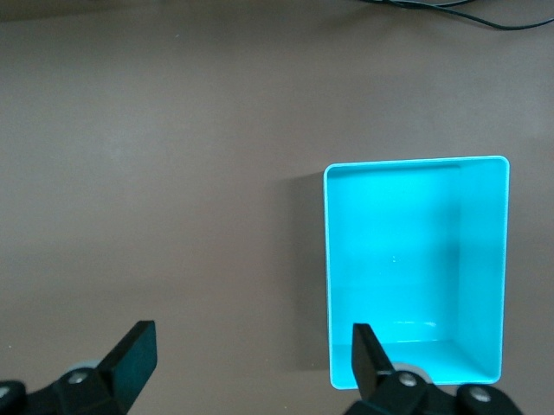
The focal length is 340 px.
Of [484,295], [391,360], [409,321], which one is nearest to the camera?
[484,295]

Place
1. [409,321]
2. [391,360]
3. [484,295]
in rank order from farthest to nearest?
1. [409,321]
2. [391,360]
3. [484,295]

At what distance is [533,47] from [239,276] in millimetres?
582

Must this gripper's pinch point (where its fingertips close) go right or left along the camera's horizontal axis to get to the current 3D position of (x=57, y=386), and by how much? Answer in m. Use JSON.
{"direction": "left", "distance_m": 0.057}

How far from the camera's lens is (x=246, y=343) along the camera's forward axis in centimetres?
57.2

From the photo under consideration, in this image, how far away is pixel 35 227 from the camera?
0.56 m

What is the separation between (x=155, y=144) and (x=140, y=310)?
0.28m

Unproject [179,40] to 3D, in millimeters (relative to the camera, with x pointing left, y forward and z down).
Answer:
(155, 518, -263)

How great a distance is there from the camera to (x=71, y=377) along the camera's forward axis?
0.10 metres

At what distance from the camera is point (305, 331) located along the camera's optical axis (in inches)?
22.30

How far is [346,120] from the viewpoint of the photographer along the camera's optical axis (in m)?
0.53

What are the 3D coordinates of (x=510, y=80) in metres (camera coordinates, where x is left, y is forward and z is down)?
(-0.357, 0.513, -0.198)

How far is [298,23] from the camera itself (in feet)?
1.68

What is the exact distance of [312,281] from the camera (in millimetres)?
556

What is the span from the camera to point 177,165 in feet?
1.77

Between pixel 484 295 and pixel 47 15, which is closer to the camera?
pixel 484 295

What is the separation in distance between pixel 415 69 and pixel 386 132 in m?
0.10

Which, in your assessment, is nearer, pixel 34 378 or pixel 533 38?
pixel 533 38

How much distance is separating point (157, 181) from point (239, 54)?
0.24m

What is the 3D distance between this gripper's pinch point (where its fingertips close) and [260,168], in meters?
0.40

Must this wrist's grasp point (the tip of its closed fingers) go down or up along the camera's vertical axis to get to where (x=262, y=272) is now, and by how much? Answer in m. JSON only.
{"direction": "down", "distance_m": 0.047}

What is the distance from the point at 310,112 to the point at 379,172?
14.5 centimetres

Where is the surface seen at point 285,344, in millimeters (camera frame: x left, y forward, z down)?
(-10, 570, 232)

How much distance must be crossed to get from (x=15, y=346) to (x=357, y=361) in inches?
27.14

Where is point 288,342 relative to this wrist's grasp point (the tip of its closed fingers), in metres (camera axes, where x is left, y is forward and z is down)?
(-0.027, 0.405, 0.169)

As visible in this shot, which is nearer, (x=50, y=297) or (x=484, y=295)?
(x=484, y=295)

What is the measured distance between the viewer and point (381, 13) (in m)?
0.51
